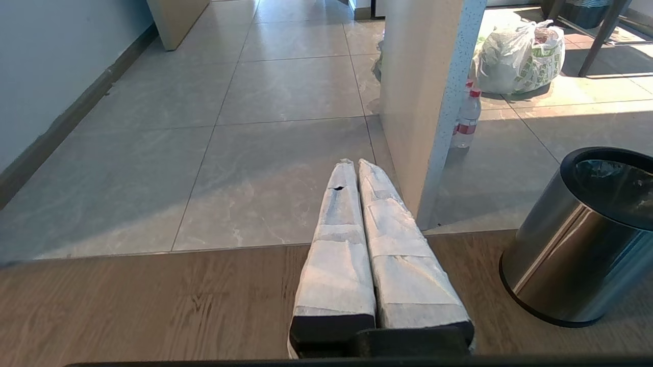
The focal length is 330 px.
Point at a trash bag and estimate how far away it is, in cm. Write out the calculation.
Pixel: (518, 60)
Edge pixels: (514, 26), (520, 92)
Apparent span = √((520 - 514)² + (92 - 26)²) = 66 px
Real span ≈ 26.4 cm
Depth = focal length · real span / apparent span = 330 · 26.4 / 66 = 132.0 cm
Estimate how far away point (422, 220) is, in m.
0.888
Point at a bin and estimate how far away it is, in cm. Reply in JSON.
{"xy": [577, 258], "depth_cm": 60.8}
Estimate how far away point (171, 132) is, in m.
1.357
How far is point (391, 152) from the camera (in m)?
1.167
